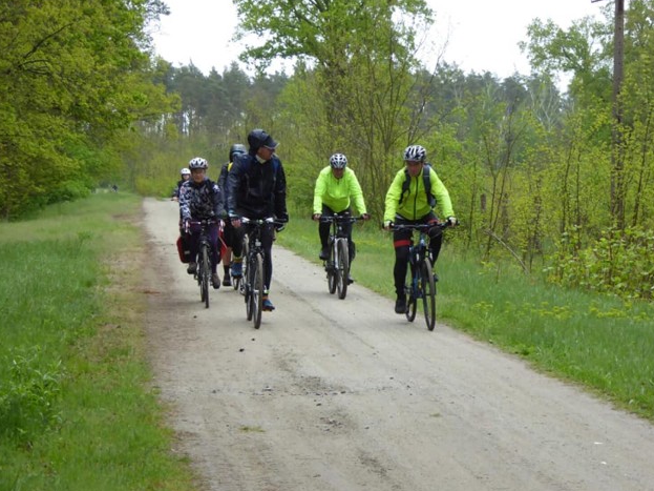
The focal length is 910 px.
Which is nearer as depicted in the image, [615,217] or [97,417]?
[97,417]

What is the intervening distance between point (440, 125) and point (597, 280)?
34.2ft

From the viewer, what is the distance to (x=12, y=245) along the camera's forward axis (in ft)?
70.0

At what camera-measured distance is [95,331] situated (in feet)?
31.7

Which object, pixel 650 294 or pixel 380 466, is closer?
pixel 380 466

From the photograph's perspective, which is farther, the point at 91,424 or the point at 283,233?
the point at 283,233

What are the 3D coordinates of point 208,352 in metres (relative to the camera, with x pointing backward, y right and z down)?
(-8.86, -1.16, 1.05)

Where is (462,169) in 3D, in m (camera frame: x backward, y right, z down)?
(-23.00, 3.44, -1.92)

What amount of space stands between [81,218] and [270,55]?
1107 centimetres

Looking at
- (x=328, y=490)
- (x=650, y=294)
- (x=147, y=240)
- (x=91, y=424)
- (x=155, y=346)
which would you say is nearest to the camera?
(x=328, y=490)

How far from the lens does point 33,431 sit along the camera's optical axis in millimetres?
5726

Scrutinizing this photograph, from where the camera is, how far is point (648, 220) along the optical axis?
51.8 ft

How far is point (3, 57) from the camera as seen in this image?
1712cm

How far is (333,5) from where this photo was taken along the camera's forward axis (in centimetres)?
3533

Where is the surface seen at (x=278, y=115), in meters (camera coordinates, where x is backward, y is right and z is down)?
(-39.06, -2.08, -5.61)

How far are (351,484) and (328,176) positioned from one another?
339 inches

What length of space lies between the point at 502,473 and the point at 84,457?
2.43 meters

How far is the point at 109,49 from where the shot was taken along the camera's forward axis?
889 inches

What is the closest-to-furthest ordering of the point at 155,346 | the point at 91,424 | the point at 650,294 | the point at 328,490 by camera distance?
1. the point at 328,490
2. the point at 91,424
3. the point at 155,346
4. the point at 650,294

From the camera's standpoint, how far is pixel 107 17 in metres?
20.6

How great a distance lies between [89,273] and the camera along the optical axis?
15059 millimetres

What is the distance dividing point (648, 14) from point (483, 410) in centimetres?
3699

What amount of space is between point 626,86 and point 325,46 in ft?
36.3
